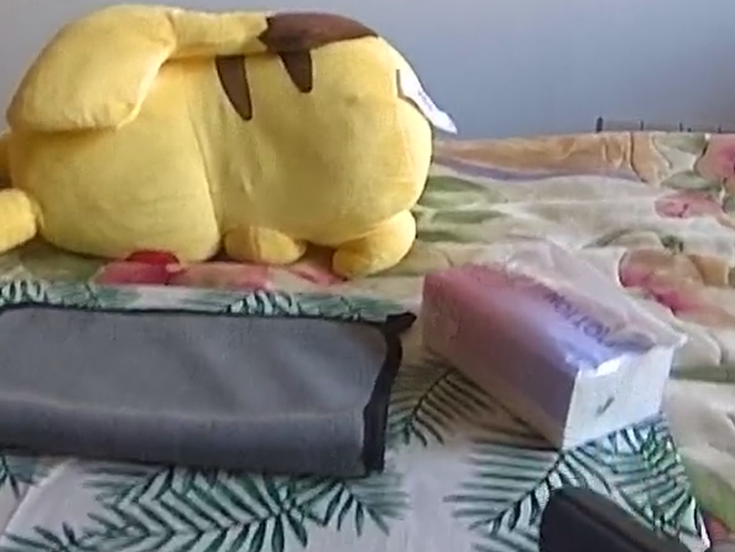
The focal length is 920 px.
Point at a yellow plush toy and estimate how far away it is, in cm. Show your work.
Pixel: (192, 136)
Edge pixels: (162, 7), (163, 250)
Apparent size = √((163 − 162)² + (250 − 7)²) = 243 px
Actual size ≈ 20.9 cm
Distance from the camera = focal length × actual size / apparent size = 920 × 20.9 / 243 = 79.1 cm
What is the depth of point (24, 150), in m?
0.770
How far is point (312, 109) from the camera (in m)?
0.733
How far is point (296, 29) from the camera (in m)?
0.750
